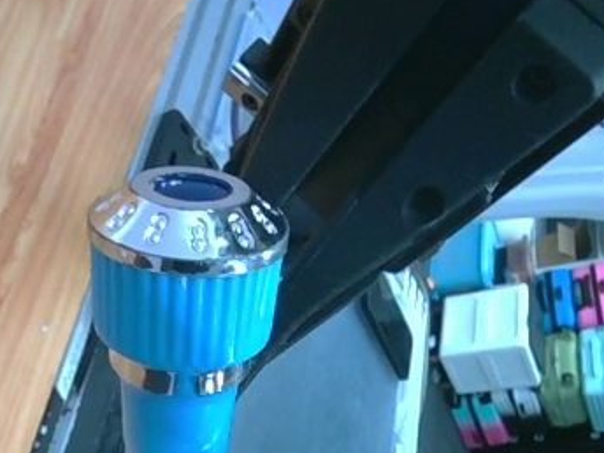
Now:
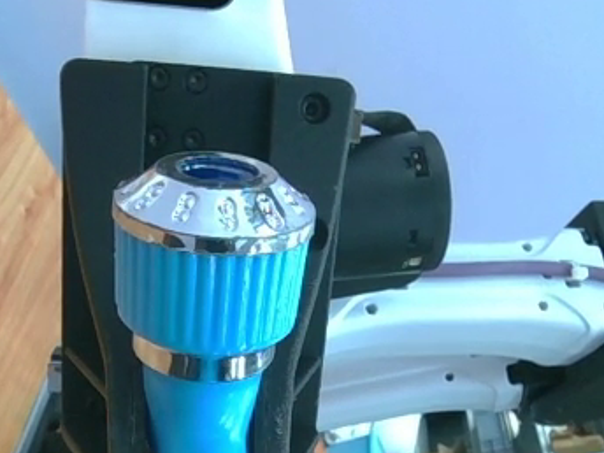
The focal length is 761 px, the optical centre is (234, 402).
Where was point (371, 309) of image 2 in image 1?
hidden
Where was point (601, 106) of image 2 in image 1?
out of view
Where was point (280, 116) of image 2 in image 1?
moved
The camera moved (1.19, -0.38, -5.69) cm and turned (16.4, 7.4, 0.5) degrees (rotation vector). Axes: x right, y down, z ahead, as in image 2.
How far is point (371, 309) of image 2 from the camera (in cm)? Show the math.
In image 1: hidden, so can't triangulate
Depth ≈ 36.4 cm
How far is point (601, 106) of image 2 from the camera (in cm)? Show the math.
In image 1: out of view, so can't triangulate
Depth ≈ 66.6 cm
